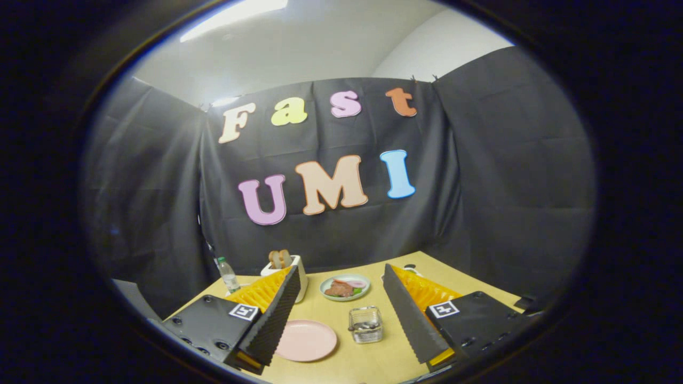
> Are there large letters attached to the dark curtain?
Yes, there are large colourful letters on the curtain.
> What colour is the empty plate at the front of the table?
Pink
> the spot at pixel (427, 140) vs the pale green plate at (345, 287), which is further away
The spot at pixel (427, 140)
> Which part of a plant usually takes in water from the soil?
The roots
> Can you tell me whether the spot at pixel (313, 85) or the spot at pixel (447, 277) is closer to the camera?
The spot at pixel (447, 277)
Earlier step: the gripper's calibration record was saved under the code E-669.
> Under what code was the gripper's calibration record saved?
E-669
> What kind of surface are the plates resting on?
A light wooden table
